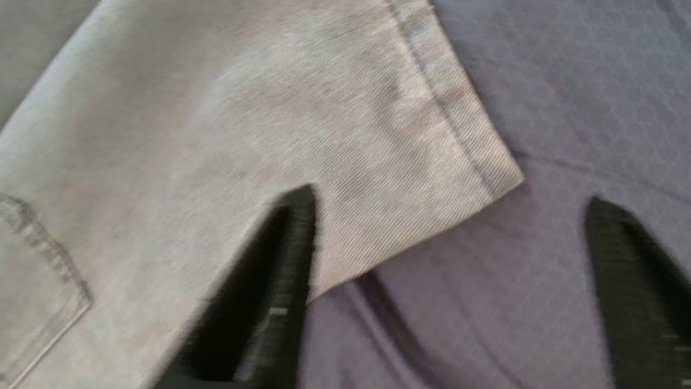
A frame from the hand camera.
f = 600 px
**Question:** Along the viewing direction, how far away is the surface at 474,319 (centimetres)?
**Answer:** ~27.5 cm

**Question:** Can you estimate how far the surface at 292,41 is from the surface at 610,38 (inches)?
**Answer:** ~5.5 in

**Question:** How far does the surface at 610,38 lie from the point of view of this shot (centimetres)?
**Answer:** ~23.3 cm

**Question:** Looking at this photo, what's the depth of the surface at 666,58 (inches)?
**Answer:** ~8.9 in

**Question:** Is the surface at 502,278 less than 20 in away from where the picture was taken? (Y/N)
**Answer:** Y

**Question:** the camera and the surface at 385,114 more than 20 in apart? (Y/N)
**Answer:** N

